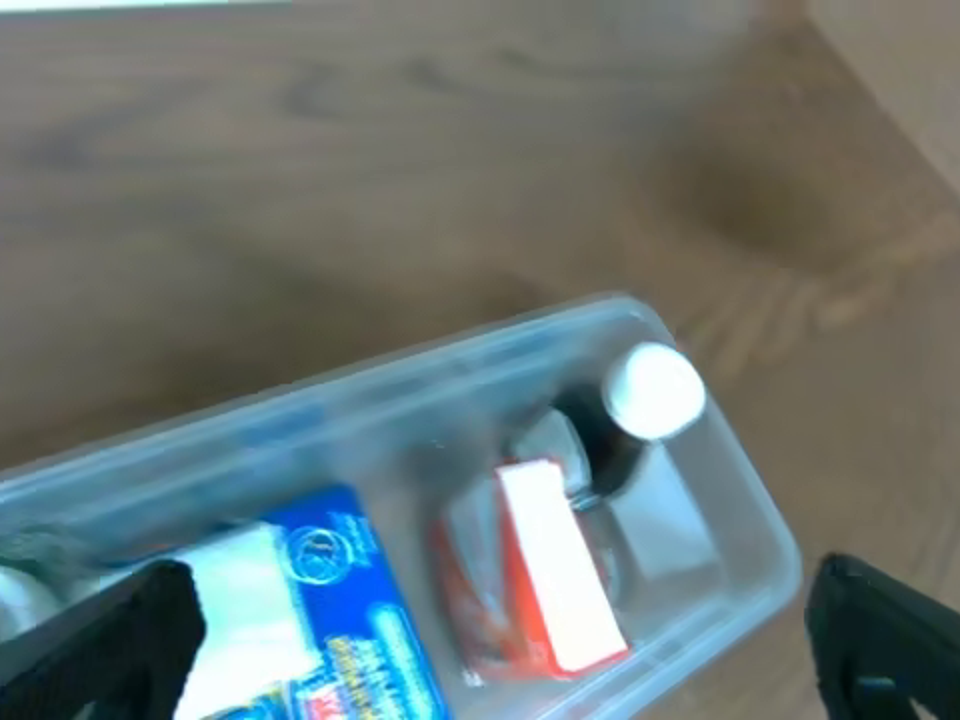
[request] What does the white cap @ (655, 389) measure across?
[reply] about 3.5 cm
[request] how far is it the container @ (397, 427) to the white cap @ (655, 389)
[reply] about 11.3 cm
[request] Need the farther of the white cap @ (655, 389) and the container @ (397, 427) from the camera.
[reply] the container
